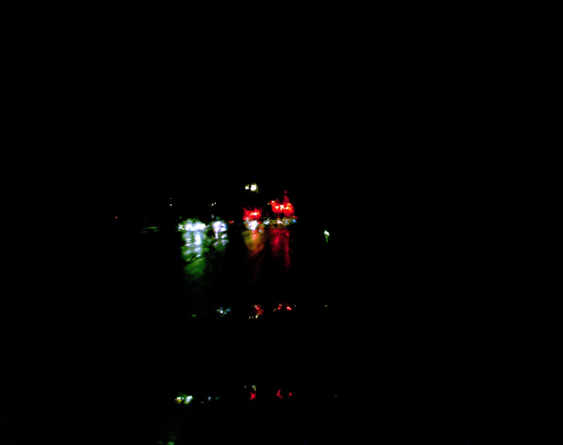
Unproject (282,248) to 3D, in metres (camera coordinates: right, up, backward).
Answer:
(-0.19, -1.61, -12.60)

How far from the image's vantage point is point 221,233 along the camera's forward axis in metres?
28.7

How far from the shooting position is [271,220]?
78879 millimetres

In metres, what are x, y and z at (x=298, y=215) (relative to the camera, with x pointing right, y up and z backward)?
(4.26, 1.72, -69.25)

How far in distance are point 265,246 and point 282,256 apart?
157 inches

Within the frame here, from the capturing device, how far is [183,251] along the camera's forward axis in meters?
11.4

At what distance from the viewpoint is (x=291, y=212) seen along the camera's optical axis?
69.4 meters

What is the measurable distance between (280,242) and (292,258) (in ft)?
24.9

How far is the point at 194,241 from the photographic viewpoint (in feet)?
55.5

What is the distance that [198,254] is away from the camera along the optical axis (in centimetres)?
1020

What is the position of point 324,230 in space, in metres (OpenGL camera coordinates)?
(2.62, -0.59, -14.18)

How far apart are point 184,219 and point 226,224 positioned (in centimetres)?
2805

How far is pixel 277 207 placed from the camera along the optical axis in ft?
226

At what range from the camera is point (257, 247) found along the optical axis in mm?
12957

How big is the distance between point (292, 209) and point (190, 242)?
54230mm

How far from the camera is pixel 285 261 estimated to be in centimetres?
839
